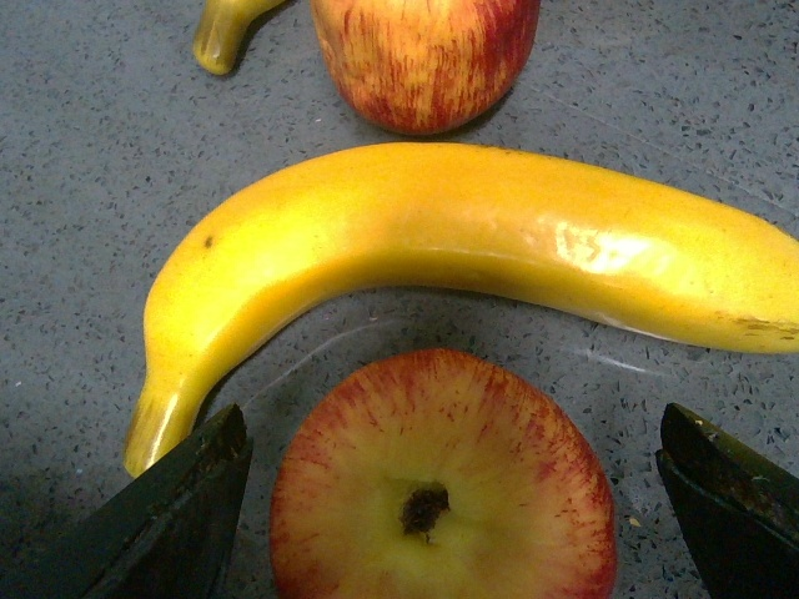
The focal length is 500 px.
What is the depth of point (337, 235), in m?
0.13
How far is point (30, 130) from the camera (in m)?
0.21
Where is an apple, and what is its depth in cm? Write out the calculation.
Pixel: (437, 479)
Edge pixels: (279, 474), (603, 474)
Size in the image = 603 - 279 = 324 px
Physical size ≈ 6.1 cm
Depth = focal length * physical size / size in the image = 500 * 6.1 / 324 = 9.4 cm
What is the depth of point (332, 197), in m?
0.13
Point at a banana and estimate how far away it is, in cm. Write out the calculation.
Pixel: (597, 243)
Edge pixels: (144, 330), (754, 216)
Size in the image = sqrt((754 - 144)^2 + (330 - 216)^2) = 621 px
Physical size ≈ 16.4 cm
Depth = focal length * physical size / size in the image = 500 * 16.4 / 621 = 13.2 cm
